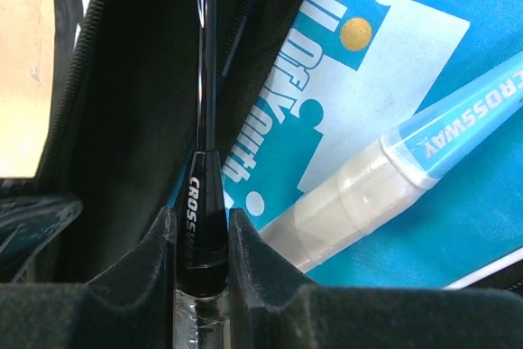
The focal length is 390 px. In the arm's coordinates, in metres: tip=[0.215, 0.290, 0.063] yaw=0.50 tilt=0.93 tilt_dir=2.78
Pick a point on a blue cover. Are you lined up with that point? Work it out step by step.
Blue cover: at (413, 20)
Spot straight below the gripper: (268, 191)
Error right in the image ≈ 0.055 m
Error up in the image ≈ 0.070 m
Image right, in the arm's axes = (cos(yaw), sin(yaw)) = (cos(0.50), sin(0.50)) = (0.878, 0.479)
Image up, in the arm's axes = (-sin(yaw), cos(yaw)) = (-0.479, 0.878)
Move = error right · image right + error up · image up = 0.055 · (0.878, 0.479) + 0.070 · (-0.479, 0.878) = (0.015, 0.088) m
Goal = tip + move = (0.215, 0.290) + (0.015, 0.088) = (0.230, 0.378) m
Distance to move = √(0.015² + 0.088²) = 0.089 m
Lined up (within 0.02 m)? 0.089 ≥ 0.02, so no
